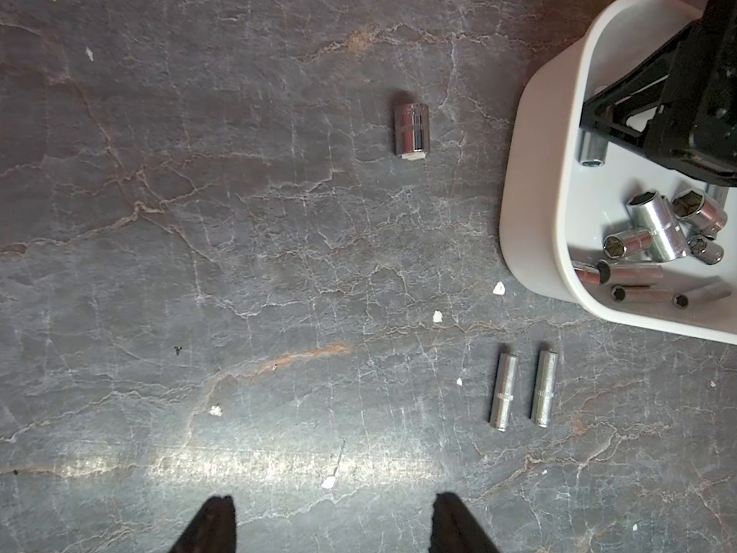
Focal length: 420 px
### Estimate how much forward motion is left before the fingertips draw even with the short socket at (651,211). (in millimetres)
The short socket at (651,211) is 212 mm ahead.

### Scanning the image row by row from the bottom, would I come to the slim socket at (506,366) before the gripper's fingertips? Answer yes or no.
No.

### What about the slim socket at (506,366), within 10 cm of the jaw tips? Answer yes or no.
No

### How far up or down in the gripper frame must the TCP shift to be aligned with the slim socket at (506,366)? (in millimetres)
The gripper should go 81 mm down.

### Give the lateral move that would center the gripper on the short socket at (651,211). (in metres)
Roughly 0.220 m to the right.

